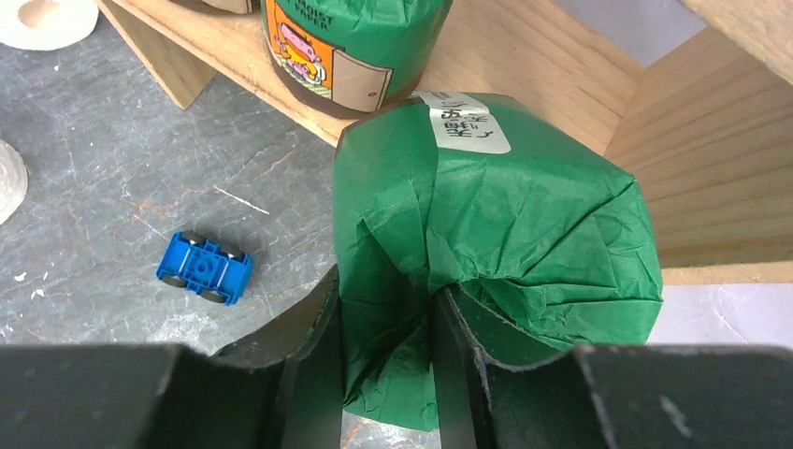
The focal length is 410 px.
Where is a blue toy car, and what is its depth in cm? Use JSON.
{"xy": [205, 267], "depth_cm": 42.1}
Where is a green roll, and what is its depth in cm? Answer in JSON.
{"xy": [483, 205], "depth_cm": 11.0}
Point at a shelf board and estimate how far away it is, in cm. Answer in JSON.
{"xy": [519, 50], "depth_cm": 30.9}
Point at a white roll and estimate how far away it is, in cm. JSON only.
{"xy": [42, 23], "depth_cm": 41.8}
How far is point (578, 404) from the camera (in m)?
0.04
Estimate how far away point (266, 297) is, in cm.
45.2
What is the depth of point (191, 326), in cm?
43.4
